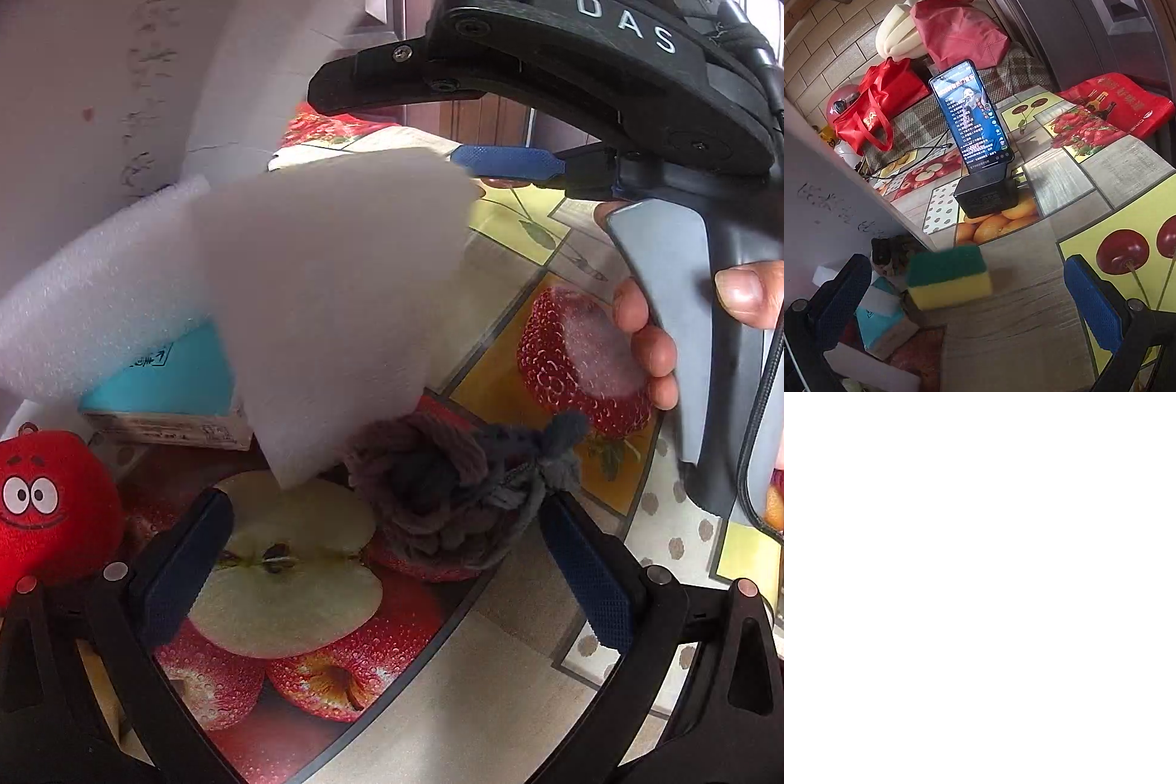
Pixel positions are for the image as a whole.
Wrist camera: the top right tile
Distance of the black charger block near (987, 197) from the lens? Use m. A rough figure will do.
0.25m

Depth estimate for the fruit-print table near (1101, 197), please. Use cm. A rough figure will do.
18cm

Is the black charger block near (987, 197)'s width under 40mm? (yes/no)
no

